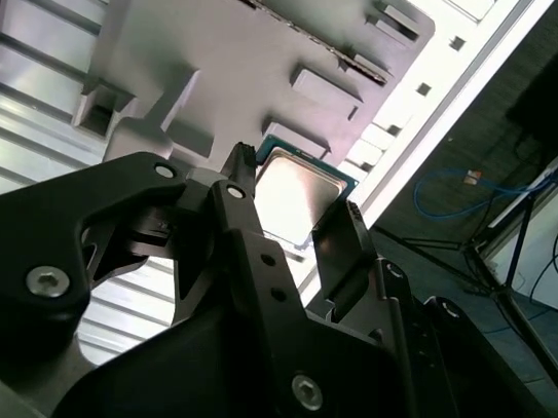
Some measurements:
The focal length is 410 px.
**What depth does the camera see the spot at (537, 318) at? [centimetres] Reply in plain English.**
The spot at (537, 318) sits about 170.1 centimeters away.

**Is it more than 10 centimeters from the camera to the spot at (252, 306)? (Y/N)**
N

**What's the range from the camera to the spot at (379, 229)? [centimetres] Reply in plain English.**
Roughly 139.7 centimeters.

**Can you tell how far the spot at (524, 376) is from the camera? [centimetres] Reply in plain English.**
Looks like 192.1 centimeters.

**Tell me the distance from the viewpoint to the spot at (505, 23). [centimetres] Reply in plain English.**
It's 31.2 centimeters away.

**The spot at (146, 267) is how far from the camera? [centimetres] Reply in plain English.**
Around 42.8 centimeters.

**Estimate the real-world distance between the spot at (537, 318) and the spot at (505, 23). [centimetres] Reply in plain English.**
They're about 176.0 centimeters apart.

